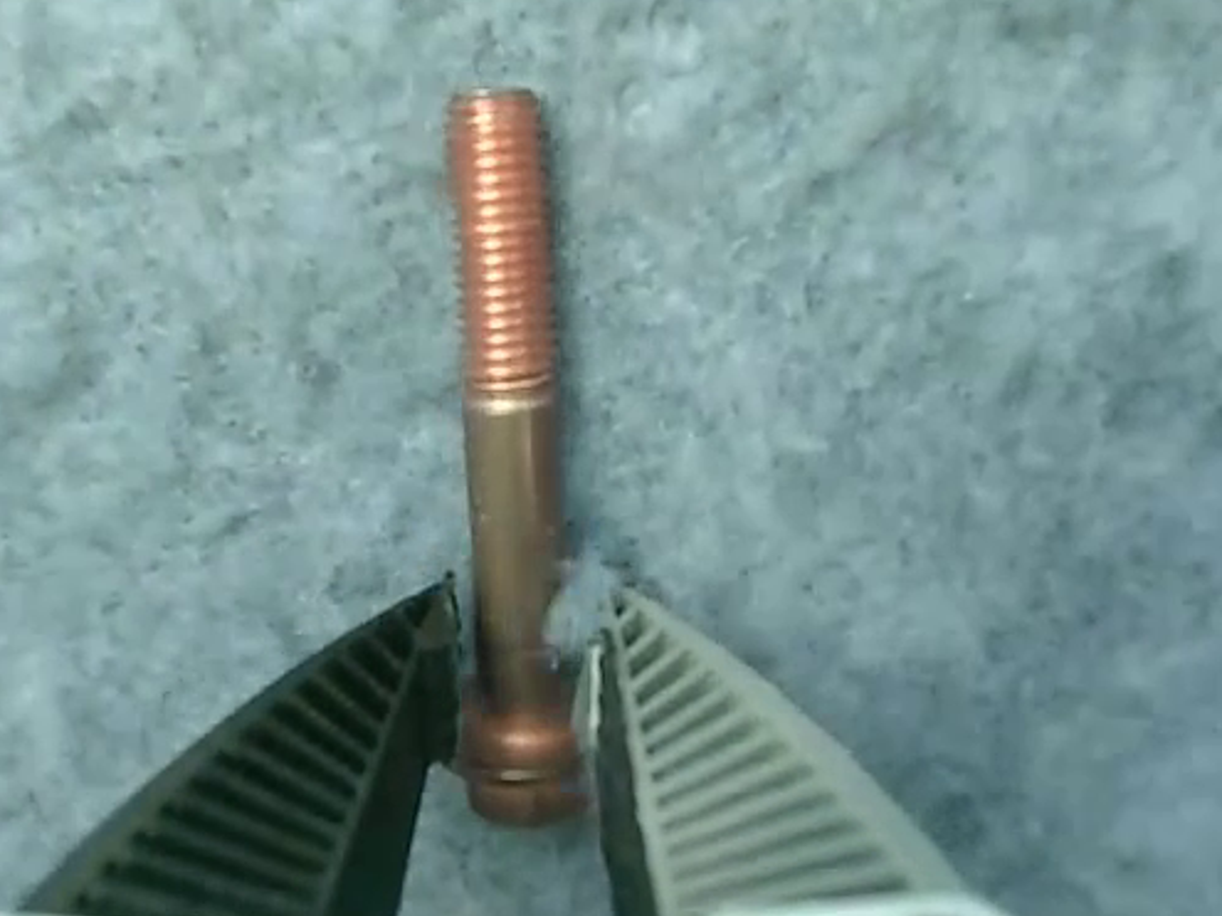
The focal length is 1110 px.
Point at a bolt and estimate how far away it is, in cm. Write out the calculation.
Pixel: (504, 413)
Edges: (490, 92), (523, 824)
Span in the image = sqrt((523 - 490)**2 + (824 - 92)**2) = 733 px
Real span ~ 7.3 cm
Distance = focal length * real span / span in the image = 1110 * 7.3 / 733 = 11.1 cm
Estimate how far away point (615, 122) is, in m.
0.107
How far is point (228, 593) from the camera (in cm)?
12.7
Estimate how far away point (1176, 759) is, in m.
0.127
